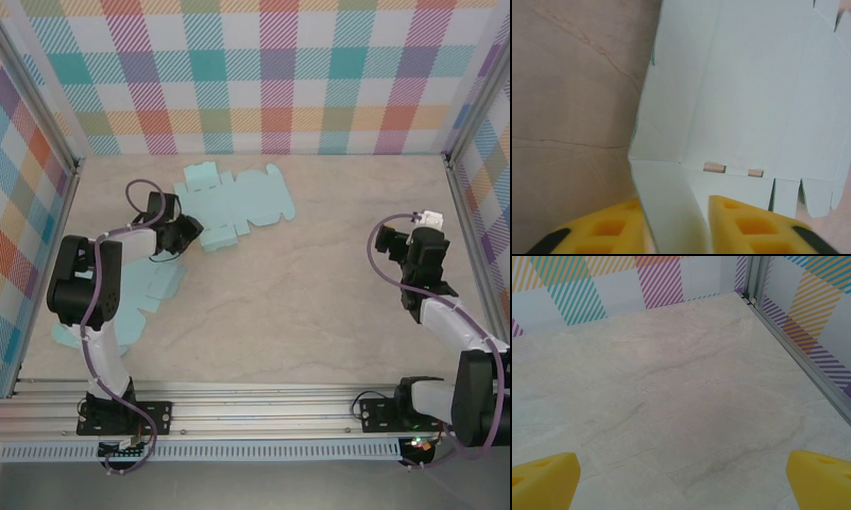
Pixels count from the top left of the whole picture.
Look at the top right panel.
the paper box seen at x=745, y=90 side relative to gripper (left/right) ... Right
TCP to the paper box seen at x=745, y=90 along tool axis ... 62mm
